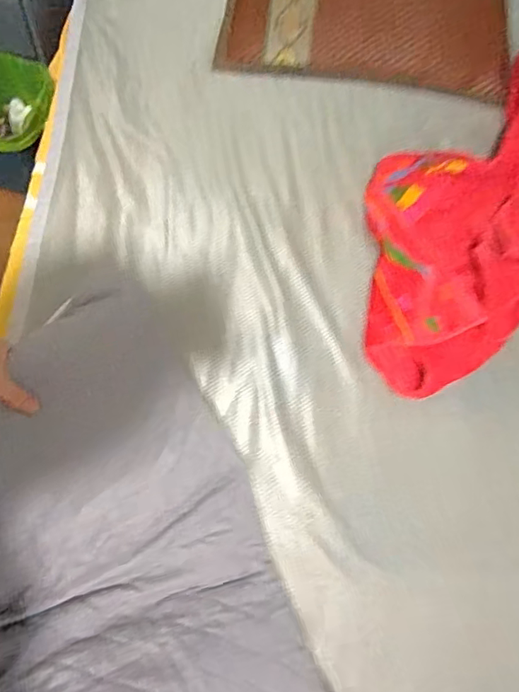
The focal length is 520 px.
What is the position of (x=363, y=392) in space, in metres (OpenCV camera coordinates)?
(0.157, 0.068, 0.857)

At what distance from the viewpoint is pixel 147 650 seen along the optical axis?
60.9cm

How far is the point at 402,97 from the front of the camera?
104.2 centimetres

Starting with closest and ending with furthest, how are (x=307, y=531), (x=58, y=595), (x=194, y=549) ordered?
(x=58, y=595), (x=194, y=549), (x=307, y=531)

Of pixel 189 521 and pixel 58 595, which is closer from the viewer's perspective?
pixel 58 595

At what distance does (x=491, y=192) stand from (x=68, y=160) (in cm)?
76.1

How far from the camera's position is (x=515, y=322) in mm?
927

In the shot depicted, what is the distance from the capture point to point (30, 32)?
3.225ft

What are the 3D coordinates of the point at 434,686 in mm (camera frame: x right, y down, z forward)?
(239, 476, 830)

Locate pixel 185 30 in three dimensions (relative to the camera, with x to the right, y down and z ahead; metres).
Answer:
(-0.149, -0.636, 0.972)

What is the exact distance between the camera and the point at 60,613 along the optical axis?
61.5 cm

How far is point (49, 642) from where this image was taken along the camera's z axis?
596 millimetres

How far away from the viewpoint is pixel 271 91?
38.95 inches

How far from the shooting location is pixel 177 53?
3.173 ft

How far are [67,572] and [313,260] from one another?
60.6cm

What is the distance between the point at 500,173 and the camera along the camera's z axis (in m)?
0.986

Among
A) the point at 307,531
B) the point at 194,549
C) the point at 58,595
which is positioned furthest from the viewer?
the point at 307,531

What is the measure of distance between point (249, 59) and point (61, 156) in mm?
422

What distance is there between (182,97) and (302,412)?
25.19 inches

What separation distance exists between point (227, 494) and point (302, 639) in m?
0.197

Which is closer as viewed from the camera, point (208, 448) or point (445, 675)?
point (208, 448)

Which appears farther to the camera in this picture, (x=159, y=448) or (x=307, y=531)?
(x=307, y=531)

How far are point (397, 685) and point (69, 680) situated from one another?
1.583 feet
